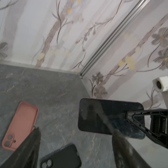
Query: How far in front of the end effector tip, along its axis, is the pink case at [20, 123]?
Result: 19.3cm
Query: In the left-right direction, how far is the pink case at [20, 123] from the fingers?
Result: 18.6cm to the left
